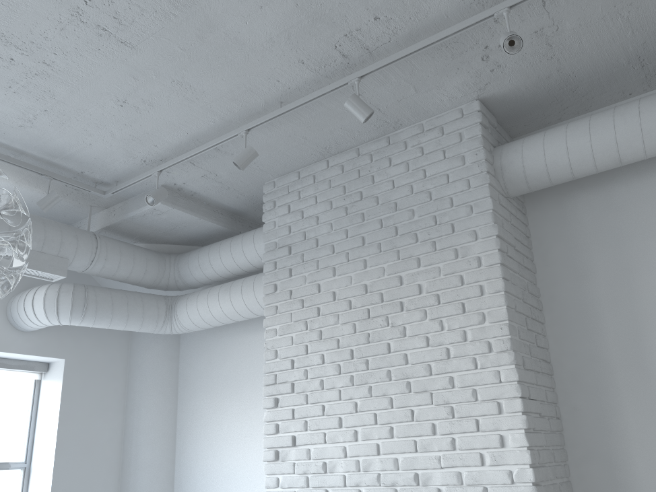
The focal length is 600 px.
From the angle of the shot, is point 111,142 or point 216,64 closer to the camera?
point 216,64

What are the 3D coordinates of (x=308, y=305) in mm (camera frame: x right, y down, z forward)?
(-126, 379, 3780)

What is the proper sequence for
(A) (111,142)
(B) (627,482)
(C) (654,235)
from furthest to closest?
1. (A) (111,142)
2. (C) (654,235)
3. (B) (627,482)

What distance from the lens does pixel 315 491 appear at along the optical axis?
3404mm

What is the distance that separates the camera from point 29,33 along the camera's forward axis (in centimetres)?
278

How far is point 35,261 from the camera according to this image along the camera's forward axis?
4028mm

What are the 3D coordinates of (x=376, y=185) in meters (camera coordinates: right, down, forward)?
(0.30, -0.38, 3.70)

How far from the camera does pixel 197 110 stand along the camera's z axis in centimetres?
343

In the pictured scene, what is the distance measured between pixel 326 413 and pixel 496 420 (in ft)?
3.39

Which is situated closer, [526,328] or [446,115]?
[526,328]

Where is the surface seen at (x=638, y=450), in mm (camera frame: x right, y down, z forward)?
(1577, 1039, 3017)

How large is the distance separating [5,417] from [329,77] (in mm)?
25971

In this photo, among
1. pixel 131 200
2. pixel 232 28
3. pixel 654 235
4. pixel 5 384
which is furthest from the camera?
pixel 5 384

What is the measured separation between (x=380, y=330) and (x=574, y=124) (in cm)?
154

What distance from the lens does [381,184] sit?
3.68 m

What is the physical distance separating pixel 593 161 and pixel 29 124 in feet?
10.4

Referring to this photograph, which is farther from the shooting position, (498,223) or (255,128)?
(255,128)

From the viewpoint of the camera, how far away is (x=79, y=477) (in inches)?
182

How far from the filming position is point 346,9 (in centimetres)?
271

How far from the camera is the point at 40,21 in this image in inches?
107

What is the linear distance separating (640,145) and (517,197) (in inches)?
31.4

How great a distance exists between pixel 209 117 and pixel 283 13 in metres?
0.97

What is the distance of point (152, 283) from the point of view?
4808 millimetres
